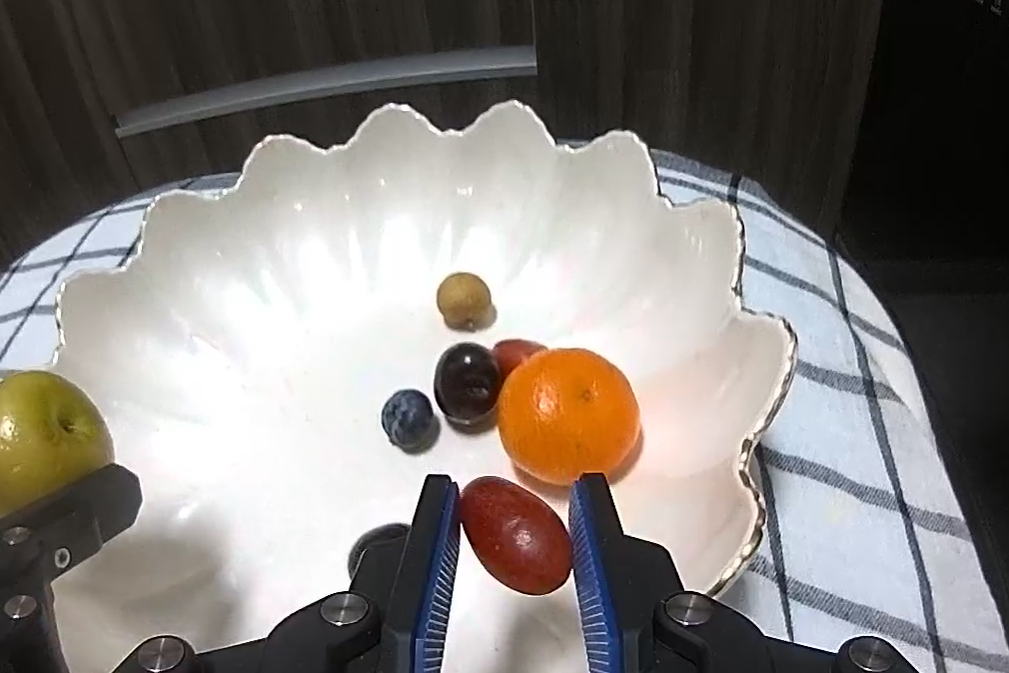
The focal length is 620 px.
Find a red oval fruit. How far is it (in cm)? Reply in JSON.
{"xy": [517, 537], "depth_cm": 11.3}
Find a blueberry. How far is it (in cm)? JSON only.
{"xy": [407, 415], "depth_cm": 21.7}
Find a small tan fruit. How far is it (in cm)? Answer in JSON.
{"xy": [463, 293], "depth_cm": 25.5}
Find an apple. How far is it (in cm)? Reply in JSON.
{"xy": [35, 433], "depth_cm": 12.3}
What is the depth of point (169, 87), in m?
0.66
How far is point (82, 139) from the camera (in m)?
0.70
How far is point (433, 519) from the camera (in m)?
0.10
